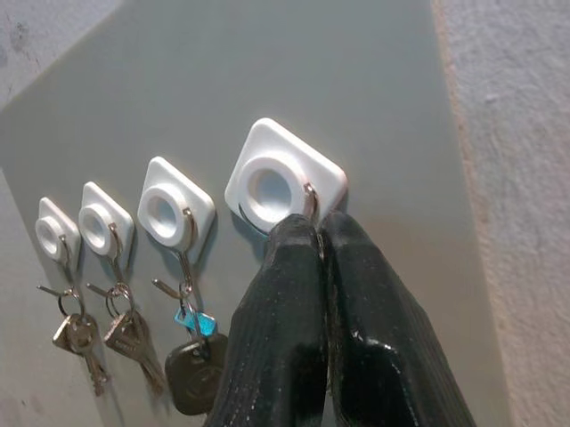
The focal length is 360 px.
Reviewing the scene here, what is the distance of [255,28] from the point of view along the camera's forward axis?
12.1 centimetres

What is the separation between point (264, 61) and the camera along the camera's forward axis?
0.122 metres

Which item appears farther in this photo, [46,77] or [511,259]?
[46,77]

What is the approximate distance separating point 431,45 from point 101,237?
0.185m

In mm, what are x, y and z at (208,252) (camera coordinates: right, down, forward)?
(-35, 20, 164)

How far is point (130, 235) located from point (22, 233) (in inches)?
5.82

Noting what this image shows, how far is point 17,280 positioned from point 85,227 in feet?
0.615

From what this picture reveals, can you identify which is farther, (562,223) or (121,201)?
(121,201)

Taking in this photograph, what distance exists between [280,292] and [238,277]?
0.098 m

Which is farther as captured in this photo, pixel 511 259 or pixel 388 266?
pixel 511 259

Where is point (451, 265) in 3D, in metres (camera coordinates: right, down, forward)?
(0.051, 0.017, 0.110)

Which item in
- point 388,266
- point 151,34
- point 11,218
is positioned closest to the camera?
point 388,266

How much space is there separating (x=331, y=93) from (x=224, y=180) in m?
0.058

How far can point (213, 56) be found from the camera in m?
0.134

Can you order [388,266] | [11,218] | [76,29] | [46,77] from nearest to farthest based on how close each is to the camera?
[388,266], [76,29], [46,77], [11,218]

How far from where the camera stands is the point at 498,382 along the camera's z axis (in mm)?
113

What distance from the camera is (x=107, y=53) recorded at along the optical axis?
0.167 metres

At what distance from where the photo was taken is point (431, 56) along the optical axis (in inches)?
3.82

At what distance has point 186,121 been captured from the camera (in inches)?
5.86

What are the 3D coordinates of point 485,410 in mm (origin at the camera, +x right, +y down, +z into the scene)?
(66, 66, 117)

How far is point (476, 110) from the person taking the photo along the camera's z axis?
0.097 meters

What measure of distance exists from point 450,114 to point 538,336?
70 millimetres

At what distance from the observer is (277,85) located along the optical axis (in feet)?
0.398
